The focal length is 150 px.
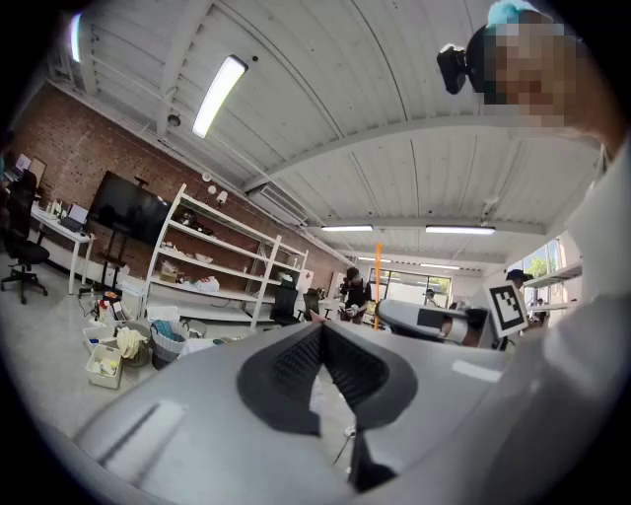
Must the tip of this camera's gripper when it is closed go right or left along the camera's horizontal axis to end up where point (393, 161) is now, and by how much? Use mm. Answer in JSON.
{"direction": "right", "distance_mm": 944}

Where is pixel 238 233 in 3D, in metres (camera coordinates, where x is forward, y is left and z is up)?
(2.957, 1.721, 0.395)

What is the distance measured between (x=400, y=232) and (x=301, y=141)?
291.0 cm

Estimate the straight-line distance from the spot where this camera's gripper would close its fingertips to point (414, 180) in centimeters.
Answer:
235.9

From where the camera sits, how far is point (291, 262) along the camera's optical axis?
4.119 metres

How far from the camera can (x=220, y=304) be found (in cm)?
266.6

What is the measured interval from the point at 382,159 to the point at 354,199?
1.040m

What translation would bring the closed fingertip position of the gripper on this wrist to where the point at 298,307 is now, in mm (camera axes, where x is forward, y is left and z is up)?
(3499, 516, -1354)

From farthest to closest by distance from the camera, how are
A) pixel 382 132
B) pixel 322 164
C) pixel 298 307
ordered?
1. pixel 298 307
2. pixel 322 164
3. pixel 382 132

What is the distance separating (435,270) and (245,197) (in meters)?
6.743

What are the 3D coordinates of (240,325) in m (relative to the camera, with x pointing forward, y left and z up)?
(2.535, 1.527, -1.454)

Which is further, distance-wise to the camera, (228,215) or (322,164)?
(228,215)

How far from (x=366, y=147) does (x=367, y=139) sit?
9.8cm

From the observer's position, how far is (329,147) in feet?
5.079

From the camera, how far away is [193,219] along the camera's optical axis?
6.114 ft

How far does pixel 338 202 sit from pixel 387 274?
446.0cm

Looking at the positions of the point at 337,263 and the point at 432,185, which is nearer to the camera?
the point at 432,185

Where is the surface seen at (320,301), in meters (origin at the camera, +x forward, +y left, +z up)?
(4.576, -0.081, -1.578)

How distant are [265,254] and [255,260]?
12.51 inches

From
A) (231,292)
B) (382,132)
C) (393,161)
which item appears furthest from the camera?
(231,292)

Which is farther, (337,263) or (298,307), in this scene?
(337,263)

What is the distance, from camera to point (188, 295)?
7.164 ft

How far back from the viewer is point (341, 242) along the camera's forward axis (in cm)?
521.9

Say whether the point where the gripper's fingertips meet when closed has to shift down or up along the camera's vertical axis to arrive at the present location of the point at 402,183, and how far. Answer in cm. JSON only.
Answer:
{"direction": "up", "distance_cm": 104.7}

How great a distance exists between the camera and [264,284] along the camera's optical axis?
2858mm

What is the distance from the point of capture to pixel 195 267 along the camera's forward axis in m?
2.314

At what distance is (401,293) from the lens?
5.395 meters
